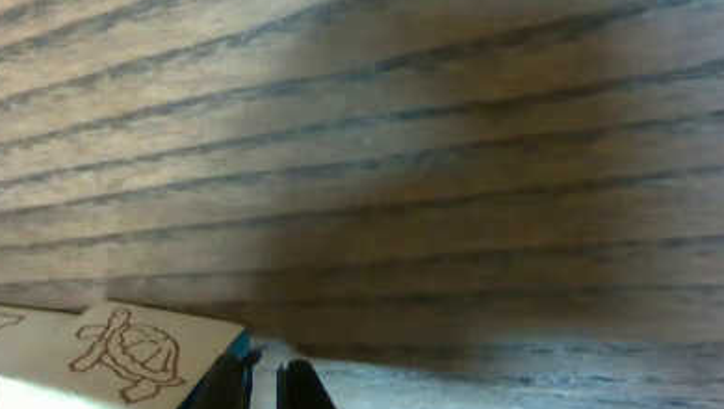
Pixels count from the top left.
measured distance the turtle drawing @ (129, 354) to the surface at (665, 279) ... 82 mm
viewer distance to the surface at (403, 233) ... 98 mm
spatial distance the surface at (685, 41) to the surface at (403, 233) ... 46 mm
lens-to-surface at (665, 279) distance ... 92 mm
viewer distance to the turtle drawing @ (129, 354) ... 96 mm
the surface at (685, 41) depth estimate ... 83 mm
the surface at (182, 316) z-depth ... 109 mm
